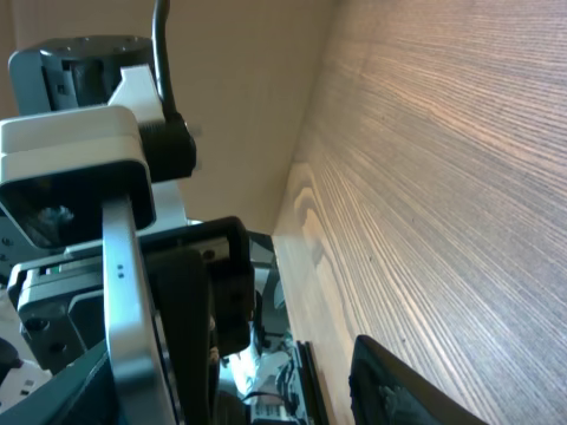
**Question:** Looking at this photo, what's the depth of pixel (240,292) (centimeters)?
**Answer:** 18.3

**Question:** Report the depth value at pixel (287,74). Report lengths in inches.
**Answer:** 30.4

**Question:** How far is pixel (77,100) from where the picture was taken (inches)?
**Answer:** 6.7

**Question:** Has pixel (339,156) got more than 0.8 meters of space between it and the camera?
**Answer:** No.

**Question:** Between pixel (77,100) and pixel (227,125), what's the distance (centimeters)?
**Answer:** 64.5

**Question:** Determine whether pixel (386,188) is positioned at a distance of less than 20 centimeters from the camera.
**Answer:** No.

